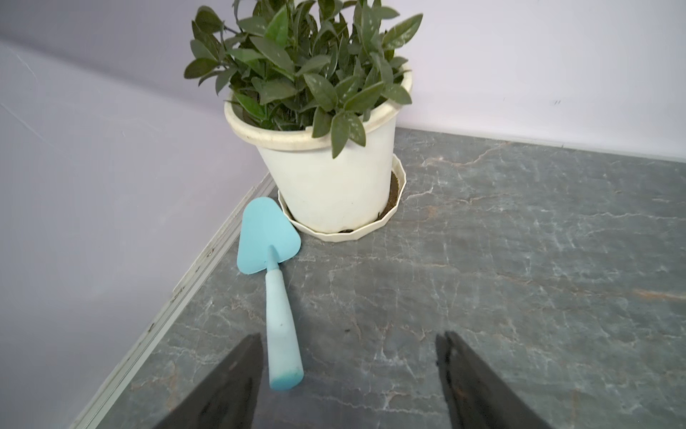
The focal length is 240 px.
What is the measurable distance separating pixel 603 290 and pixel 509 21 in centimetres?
29.8

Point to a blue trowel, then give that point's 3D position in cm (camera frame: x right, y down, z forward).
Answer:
[277, 297], at (-6.6, 7.7, 23.1)

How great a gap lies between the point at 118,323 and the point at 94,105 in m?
0.208

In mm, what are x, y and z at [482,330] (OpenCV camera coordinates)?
(119, 97, 210)

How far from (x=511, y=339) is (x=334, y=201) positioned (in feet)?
0.623

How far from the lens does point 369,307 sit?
23.3cm

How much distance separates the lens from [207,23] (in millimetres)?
162

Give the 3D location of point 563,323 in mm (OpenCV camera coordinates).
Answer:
(187, 90, 205)

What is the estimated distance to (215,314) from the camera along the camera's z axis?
0.814 ft

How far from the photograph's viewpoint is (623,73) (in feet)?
0.938

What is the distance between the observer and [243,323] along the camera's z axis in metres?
0.239

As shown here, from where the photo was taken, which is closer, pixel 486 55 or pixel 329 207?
pixel 329 207

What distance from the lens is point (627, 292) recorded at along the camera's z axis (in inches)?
8.41

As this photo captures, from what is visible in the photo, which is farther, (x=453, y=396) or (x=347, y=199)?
(x=347, y=199)

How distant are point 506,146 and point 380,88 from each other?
0.958 feet

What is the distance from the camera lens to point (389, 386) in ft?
0.635

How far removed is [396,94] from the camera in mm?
163

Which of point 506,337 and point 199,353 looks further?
point 199,353
